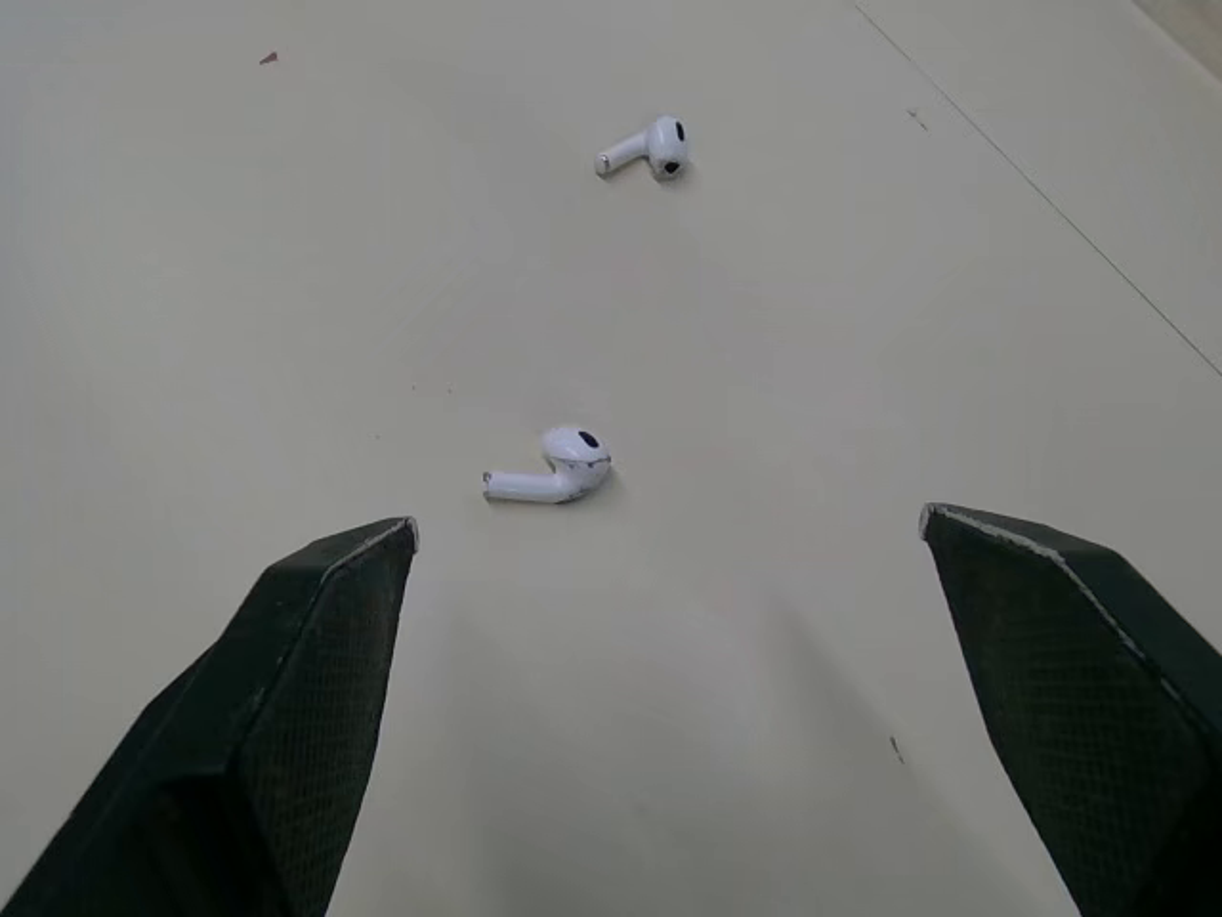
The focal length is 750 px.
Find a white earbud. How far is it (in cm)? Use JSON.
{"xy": [579, 459], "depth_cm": 17.8}
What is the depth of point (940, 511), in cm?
10.0
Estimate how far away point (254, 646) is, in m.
0.065
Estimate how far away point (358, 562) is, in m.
0.081
